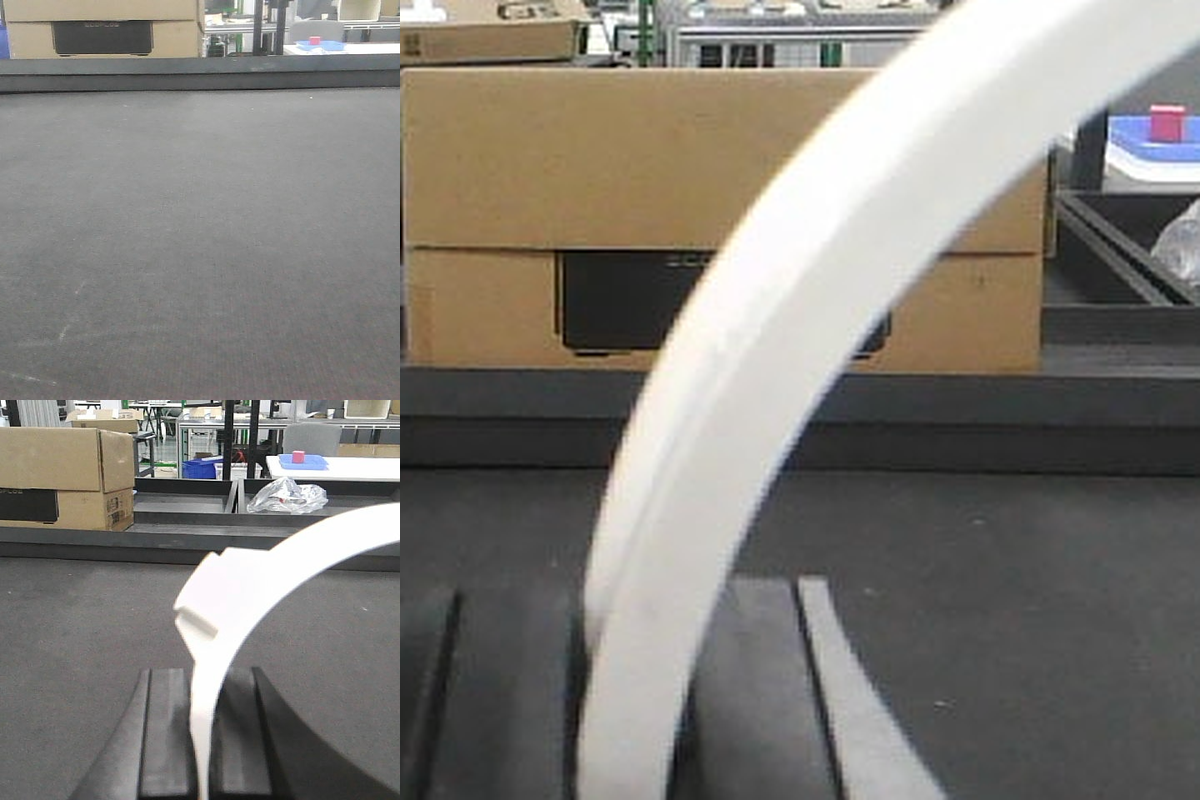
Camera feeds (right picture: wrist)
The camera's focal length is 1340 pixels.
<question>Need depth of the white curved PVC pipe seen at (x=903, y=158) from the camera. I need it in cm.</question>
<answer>7.7 cm</answer>
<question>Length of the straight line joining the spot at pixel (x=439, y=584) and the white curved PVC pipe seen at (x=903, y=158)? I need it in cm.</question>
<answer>78.4 cm</answer>
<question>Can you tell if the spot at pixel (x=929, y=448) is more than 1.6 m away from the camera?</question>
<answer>no</answer>
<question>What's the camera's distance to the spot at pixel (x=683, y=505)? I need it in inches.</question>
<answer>3.2 in</answer>
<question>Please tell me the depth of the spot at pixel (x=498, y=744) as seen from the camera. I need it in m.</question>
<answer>0.084 m</answer>
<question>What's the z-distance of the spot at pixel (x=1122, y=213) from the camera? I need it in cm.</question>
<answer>188.7 cm</answer>
